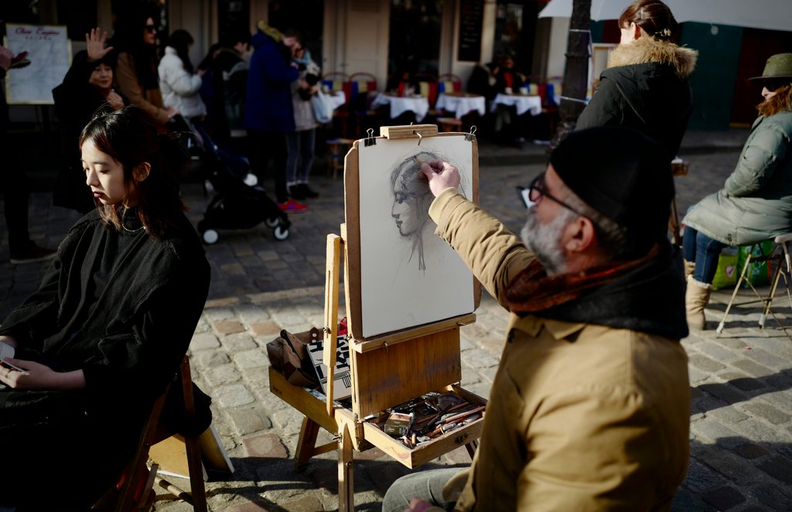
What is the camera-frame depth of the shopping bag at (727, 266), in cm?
555.9
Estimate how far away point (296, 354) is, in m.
2.797
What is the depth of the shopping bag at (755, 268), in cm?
562.5
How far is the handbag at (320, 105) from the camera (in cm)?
768.4
